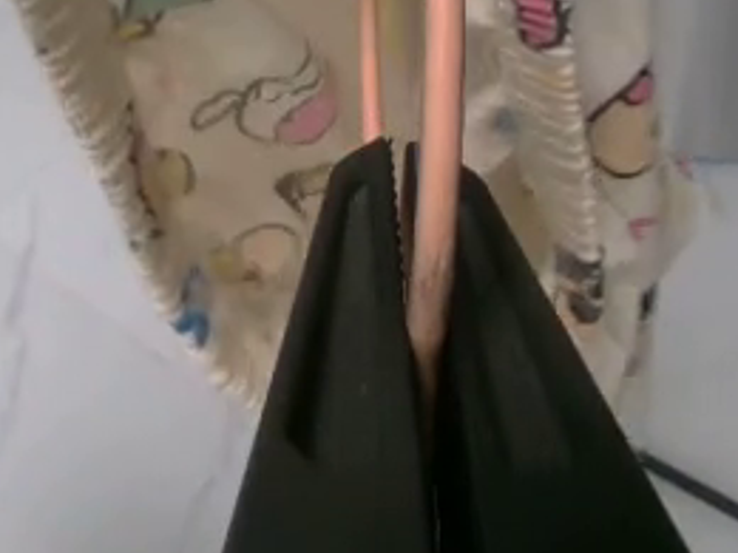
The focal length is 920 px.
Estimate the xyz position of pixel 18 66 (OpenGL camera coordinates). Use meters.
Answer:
(-0.723, 0.433, -1.827)

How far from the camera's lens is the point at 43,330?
1.41 metres

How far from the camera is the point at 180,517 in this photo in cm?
121.3

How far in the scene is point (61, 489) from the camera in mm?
1249

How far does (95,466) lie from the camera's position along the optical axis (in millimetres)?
1265

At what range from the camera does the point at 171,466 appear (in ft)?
4.13

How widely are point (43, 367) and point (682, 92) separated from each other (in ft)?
3.50

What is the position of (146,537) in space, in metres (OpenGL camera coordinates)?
(-0.288, -0.336, -1.197)

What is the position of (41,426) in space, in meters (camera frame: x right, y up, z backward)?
(-0.471, -0.215, -1.312)

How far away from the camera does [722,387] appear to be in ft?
4.17

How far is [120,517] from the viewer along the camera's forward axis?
1216 mm

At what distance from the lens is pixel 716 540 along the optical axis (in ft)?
3.74

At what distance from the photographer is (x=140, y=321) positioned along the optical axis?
1405 millimetres
